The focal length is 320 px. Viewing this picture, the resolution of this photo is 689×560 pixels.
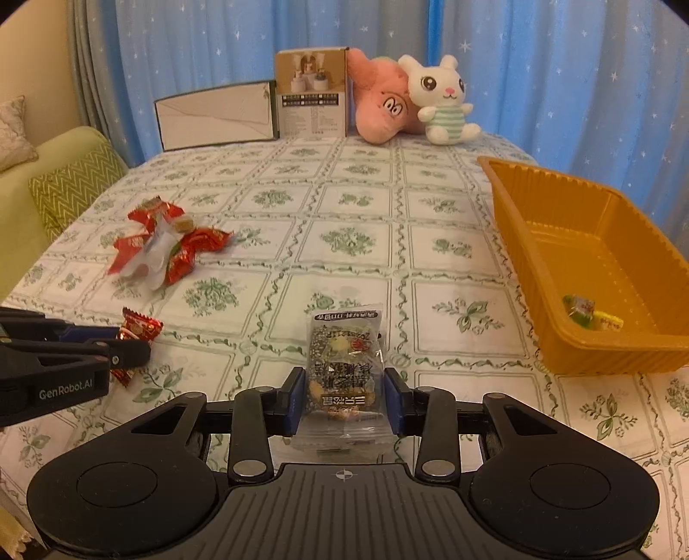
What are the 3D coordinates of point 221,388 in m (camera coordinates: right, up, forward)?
(-0.075, -0.056, 0.185)

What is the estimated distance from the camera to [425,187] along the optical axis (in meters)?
0.385

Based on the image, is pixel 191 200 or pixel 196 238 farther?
pixel 191 200

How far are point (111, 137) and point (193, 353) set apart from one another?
1497 mm

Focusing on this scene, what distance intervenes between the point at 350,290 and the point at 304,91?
1.534 feet

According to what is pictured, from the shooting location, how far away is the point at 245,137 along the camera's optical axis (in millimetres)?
559

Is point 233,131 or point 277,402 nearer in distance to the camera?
point 277,402

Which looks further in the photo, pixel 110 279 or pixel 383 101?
pixel 383 101

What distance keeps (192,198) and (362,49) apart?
622mm

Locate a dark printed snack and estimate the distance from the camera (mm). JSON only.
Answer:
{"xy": [345, 366], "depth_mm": 138}

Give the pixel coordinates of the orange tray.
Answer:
(538, 241)

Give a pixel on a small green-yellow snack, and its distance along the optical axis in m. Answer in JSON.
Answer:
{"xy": [588, 312], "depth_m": 0.198}

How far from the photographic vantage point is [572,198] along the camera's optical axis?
302 mm

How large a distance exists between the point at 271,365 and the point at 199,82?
1098 mm

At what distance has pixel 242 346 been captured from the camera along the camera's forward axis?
210 millimetres

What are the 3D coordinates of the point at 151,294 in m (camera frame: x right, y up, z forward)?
(-0.169, 0.003, 0.249)

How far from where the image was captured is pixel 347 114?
21.52 inches

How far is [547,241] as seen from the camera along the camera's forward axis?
0.983ft

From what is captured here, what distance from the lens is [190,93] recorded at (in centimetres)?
50.0

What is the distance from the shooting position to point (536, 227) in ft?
1.054
